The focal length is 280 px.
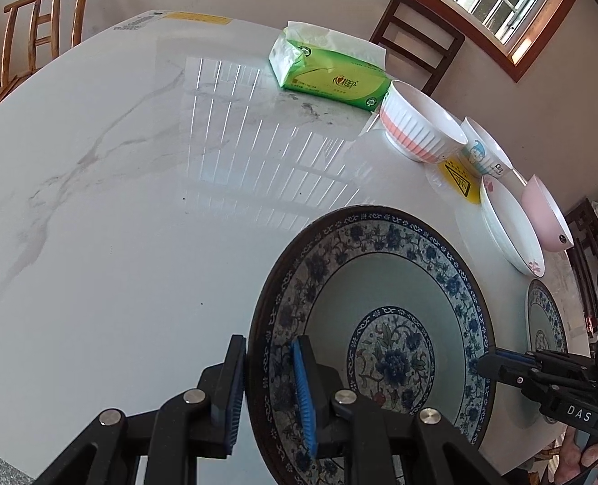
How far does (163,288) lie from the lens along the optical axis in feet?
0.435

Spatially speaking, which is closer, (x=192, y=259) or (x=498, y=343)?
(x=192, y=259)

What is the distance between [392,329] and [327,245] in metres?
0.068

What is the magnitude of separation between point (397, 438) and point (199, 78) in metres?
0.329

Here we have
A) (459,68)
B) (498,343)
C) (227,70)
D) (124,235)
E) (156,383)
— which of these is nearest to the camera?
(156,383)

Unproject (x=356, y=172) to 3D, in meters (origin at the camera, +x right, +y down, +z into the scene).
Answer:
(0.053, -0.064, 0.246)

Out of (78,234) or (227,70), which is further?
(227,70)

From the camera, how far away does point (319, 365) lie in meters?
0.094

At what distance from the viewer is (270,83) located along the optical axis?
0.288m

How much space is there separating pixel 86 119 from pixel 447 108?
4.529 feet

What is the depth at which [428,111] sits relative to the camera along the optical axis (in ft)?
1.043

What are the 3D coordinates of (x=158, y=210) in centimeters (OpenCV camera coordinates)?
(-8.5, -2.1, 15.5)

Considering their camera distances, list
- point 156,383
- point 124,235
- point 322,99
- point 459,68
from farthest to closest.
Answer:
1. point 459,68
2. point 322,99
3. point 124,235
4. point 156,383

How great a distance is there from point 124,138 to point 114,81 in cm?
11.4

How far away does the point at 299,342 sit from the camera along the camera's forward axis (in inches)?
4.28

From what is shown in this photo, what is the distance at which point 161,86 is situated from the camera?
22.4 centimetres

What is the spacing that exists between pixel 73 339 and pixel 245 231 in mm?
119

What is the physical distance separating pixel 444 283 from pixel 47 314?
25.5 centimetres

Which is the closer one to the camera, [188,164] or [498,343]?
[188,164]

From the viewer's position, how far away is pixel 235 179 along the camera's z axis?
0.619 feet

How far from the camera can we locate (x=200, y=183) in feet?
0.580

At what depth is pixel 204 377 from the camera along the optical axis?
0.081 metres

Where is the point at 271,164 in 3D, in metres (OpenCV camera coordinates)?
(-0.020, -0.061, 0.210)
